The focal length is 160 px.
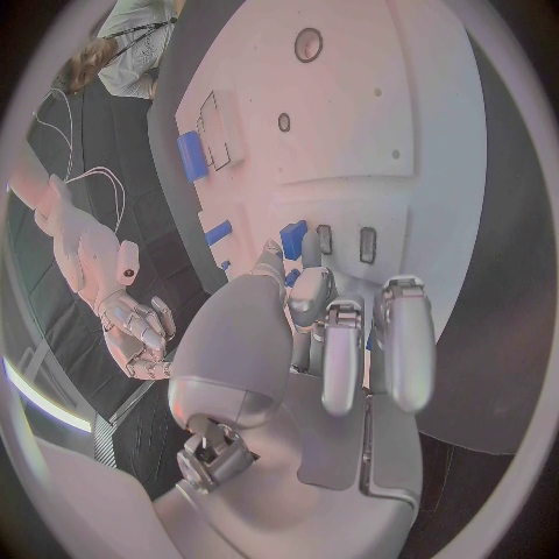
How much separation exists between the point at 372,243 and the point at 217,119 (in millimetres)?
179

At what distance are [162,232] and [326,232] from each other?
1.128 meters

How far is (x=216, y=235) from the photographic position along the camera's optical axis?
200 mm

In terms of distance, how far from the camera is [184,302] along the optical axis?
1.167 meters

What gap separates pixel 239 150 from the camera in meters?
0.143

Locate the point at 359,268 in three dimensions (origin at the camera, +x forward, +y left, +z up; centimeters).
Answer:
(12.0, -6.3, 0.9)

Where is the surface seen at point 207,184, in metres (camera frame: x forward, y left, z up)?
(0.228, 0.123, 0.130)

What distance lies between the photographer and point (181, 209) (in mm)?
409

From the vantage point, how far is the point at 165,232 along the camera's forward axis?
0.873 metres

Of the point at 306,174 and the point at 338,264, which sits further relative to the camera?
the point at 338,264

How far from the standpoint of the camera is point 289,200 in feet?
0.463

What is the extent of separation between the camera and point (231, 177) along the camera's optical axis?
0.596 feet

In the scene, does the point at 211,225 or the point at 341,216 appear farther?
the point at 211,225

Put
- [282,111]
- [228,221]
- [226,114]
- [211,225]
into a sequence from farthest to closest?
[211,225]
[228,221]
[226,114]
[282,111]

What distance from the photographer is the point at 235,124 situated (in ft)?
0.426

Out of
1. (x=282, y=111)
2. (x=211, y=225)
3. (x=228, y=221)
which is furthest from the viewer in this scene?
(x=211, y=225)

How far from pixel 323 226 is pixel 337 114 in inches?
2.69

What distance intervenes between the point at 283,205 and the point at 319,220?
0.042m

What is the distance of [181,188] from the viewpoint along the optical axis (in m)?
0.337

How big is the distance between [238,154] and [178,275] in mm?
1173

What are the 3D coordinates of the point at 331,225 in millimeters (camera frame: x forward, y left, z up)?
(120, -40, 36)

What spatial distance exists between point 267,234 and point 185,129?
22.1 centimetres
